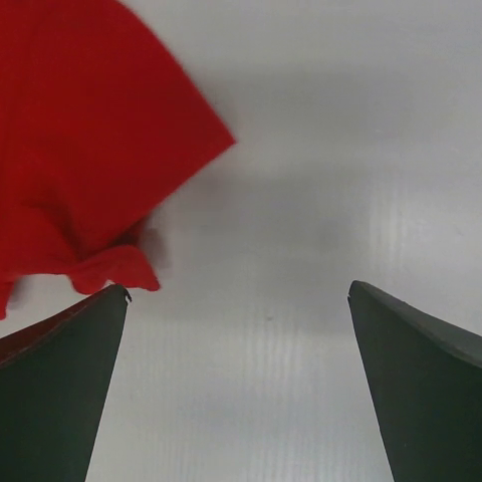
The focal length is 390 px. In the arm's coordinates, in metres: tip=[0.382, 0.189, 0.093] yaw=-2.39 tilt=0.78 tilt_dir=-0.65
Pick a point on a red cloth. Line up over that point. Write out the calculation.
Red cloth: at (63, 123)
Spot straight below the gripper: (260, 261)
Offset right in the image ≈ -0.111 m
Offset up in the image ≈ 0.079 m
Image right, in the arm's axes = (cos(yaw), sin(yaw)) = (cos(-2.39), sin(-2.39)) = (-0.731, -0.683)
Image up, in the arm's axes = (-sin(yaw), cos(yaw)) = (0.683, -0.731)
Move = offset right × image right + offset up × image up = -0.111 × (-0.731, -0.683) + 0.079 × (0.683, -0.731) = (0.135, 0.018) m
New position = tip + move = (0.382, 0.189) + (0.135, 0.018) = (0.517, 0.207) m
Length of the move = √(0.135² + 0.018²) = 0.136 m
Lined up before moving (within 0.02 m)? 0.136 ≥ 0.02, so no
